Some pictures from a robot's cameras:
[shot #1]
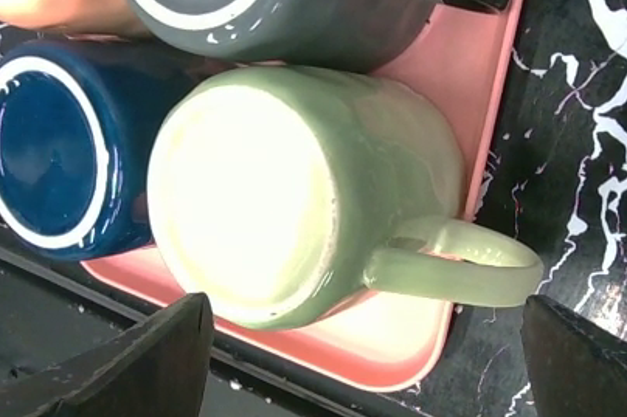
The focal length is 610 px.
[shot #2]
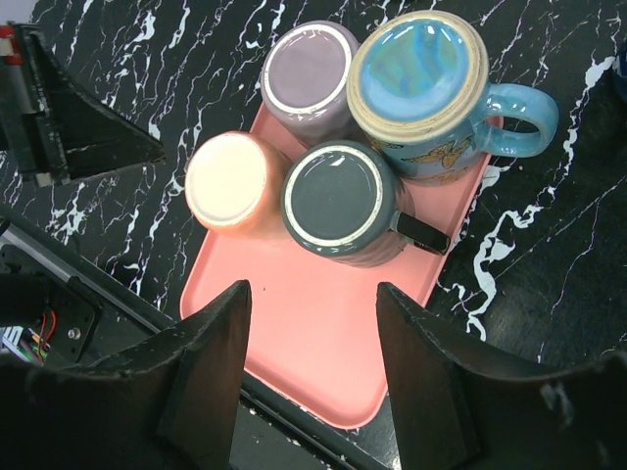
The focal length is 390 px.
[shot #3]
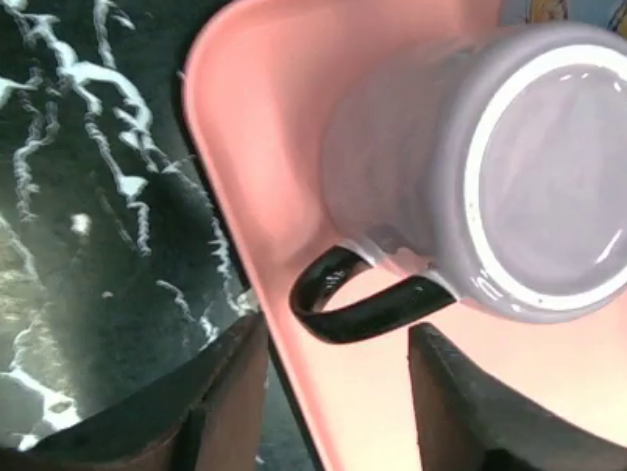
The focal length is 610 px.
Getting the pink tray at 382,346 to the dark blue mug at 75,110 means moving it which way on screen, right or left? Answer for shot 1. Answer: Left
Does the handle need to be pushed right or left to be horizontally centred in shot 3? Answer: Left
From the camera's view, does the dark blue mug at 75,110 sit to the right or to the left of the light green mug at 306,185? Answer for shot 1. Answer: Left
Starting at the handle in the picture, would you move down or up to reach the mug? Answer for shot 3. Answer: Up
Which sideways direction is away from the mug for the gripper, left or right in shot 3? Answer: Left
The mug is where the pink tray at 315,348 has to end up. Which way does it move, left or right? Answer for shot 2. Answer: Right
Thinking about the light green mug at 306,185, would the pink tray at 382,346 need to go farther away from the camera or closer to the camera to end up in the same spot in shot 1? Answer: Closer
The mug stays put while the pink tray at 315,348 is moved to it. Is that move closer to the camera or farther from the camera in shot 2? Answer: Closer
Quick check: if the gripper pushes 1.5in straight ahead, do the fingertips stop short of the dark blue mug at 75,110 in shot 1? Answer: Yes
